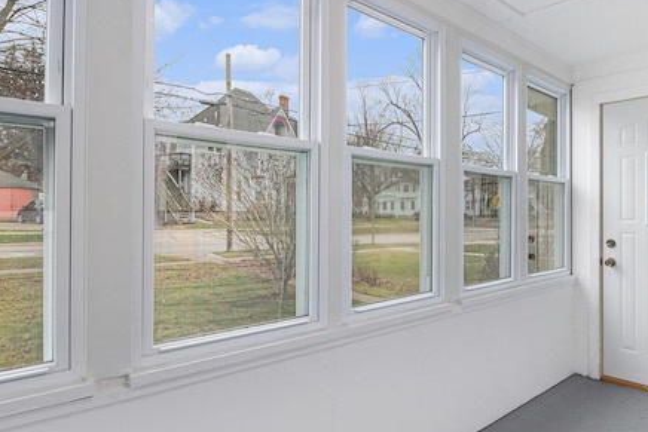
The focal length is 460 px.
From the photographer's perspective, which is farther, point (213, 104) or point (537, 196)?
point (537, 196)

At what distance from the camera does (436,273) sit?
95.4 inches

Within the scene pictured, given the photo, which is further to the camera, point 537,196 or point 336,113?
point 537,196

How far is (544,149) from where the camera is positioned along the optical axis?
11.1 feet

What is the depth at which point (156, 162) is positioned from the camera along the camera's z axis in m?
1.60

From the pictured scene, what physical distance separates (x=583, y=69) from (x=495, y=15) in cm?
128

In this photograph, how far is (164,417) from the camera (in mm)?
1509

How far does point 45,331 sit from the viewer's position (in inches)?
55.5

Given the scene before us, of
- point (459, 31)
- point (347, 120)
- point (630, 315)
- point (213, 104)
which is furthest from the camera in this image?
point (630, 315)

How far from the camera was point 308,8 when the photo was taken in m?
1.99

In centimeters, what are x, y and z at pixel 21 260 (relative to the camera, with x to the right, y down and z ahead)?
(-84, 13, 140)

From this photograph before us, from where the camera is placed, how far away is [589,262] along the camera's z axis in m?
3.39

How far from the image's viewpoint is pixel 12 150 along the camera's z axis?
1.39 meters

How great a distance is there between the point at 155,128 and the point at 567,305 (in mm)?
3204

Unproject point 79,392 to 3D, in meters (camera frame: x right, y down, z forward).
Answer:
(-0.67, 0.50, 1.35)

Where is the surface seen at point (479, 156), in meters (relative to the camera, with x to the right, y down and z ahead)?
(0.98, -0.37, 2.79)

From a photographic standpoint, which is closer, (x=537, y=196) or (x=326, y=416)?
(x=326, y=416)

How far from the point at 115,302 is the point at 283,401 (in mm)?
725

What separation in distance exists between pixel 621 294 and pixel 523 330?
3.15 ft

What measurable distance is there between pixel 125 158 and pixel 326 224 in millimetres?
790

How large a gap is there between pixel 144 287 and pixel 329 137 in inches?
36.4

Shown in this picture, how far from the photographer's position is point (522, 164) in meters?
3.02

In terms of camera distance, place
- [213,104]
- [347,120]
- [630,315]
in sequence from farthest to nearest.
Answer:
1. [630,315]
2. [347,120]
3. [213,104]
